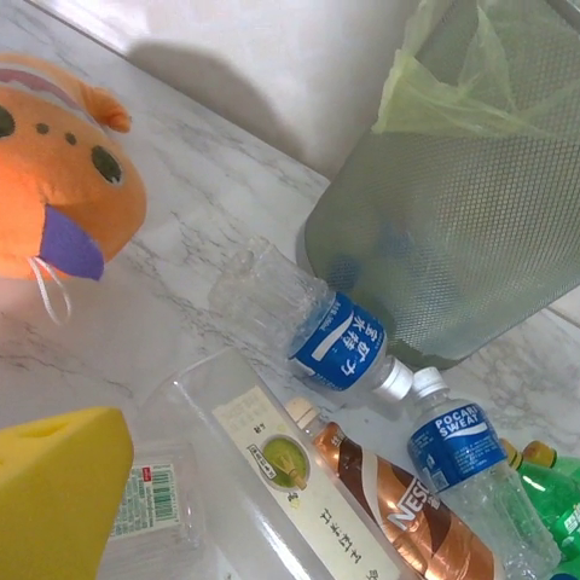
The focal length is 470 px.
In the image, to move the Pocari Sweat bottle seen at [460, 453] to the blue-labelled bottle seen at [329, 338], is the direction down or up?
a: down
b: up
Answer:
b
Which way do you shift the gripper sideways to narrow the gap between it and the orange plush toy seen at [50, 169]?
a: left
b: right
Answer:
a
For the amber-brown bottle seen at [388, 514], the stationary target, which direction must the green-tea label seen at [267, 464] be moved horizontally in the image?
a: right
b: left
Answer:
a
From the bin seen at [521, 207], is the gripper toward the left or right edge of the image?
a: left
b: right
Answer:
a
Does the blue-labelled bottle seen at [329, 338] need to move down or up in the image so that it reaches the orange plush toy seen at [50, 169]?
a: down
b: up
Answer:
b
Which side of the jaws is the blue-labelled bottle seen at [329, 338] on in the picture, left or right?
a: right
b: left
Answer:
b
